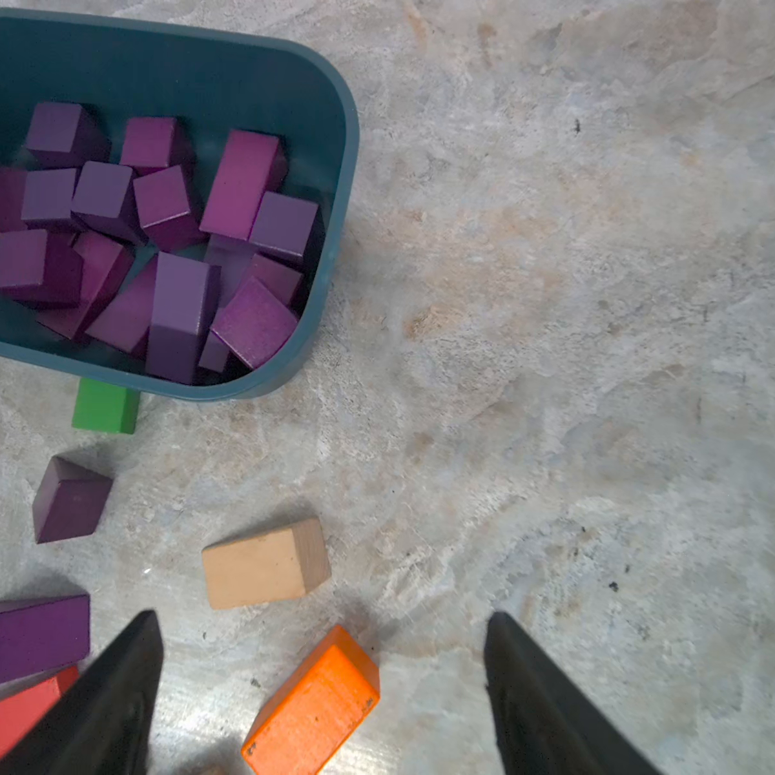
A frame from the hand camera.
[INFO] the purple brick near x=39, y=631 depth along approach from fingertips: 8.4 cm
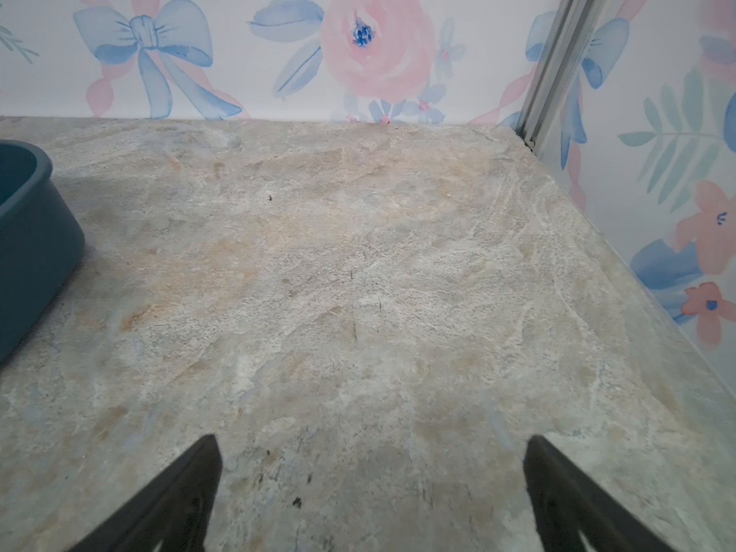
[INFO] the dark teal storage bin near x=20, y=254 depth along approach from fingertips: 10.7 cm
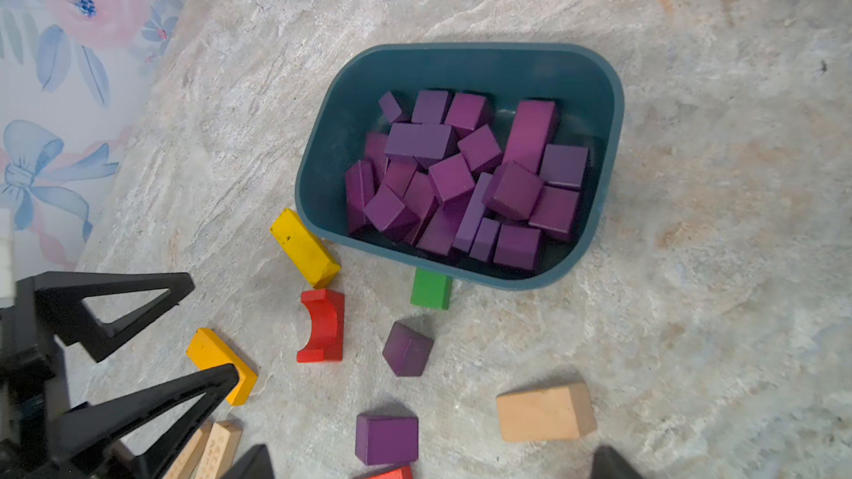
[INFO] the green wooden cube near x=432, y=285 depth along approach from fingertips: 21.1 cm
